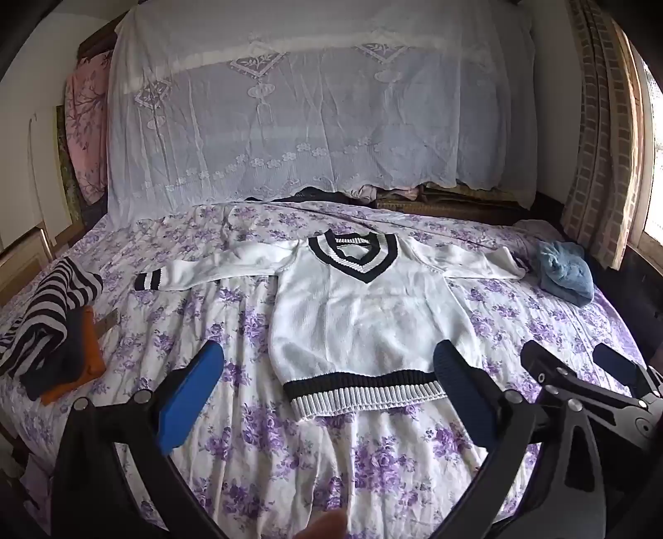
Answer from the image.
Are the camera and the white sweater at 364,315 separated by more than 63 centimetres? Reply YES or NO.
NO

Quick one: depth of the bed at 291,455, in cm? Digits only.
22.1

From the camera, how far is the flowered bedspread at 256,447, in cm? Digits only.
22.3

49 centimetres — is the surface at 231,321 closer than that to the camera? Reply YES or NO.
YES

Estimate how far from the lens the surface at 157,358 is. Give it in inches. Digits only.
11.8

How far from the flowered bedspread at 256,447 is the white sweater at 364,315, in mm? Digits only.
263

